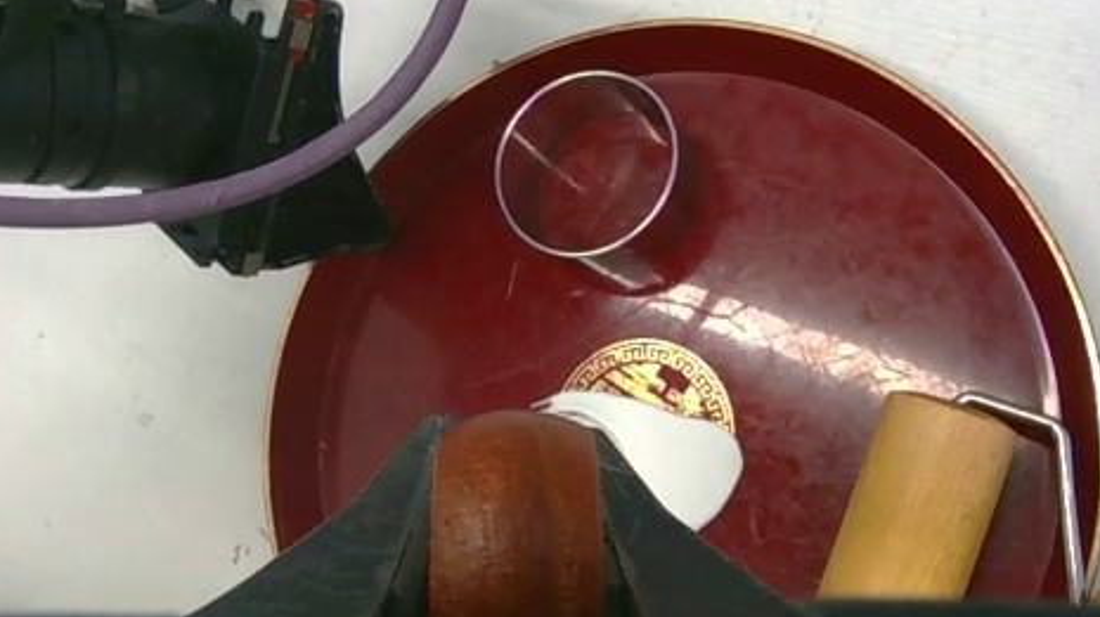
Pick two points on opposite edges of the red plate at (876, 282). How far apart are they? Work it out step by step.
Actual size ≈ 29.0 cm
Edge pixels: (323, 263), (1092, 345)
Apparent size = √((1092 - 323)² + (345 - 263)²) = 773 px
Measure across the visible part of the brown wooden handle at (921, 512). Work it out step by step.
Actual size ≈ 4.0 cm
Edge pixels: (854, 488), (985, 535)
Apparent size = √((985 - 854)² + (535 - 488)²) = 139 px
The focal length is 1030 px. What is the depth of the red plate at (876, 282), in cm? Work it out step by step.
Depth = focal length × actual size / apparent size = 1030 × 29.0 / 773 = 38.6 cm
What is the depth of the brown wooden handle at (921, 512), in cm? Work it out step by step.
Depth = focal length × actual size / apparent size = 1030 × 4.0 / 139 = 29.6 cm
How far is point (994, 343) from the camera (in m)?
0.337
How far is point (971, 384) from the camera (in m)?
0.339
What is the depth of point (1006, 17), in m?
0.359
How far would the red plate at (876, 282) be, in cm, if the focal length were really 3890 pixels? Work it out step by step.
Depth = focal length × actual size / apparent size = 3890 × 29.0 / 773 = 145.9 cm
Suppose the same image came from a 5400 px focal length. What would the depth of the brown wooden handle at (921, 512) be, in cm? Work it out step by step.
Depth = focal length × actual size / apparent size = 5400 × 4.0 / 139 = 155.4 cm
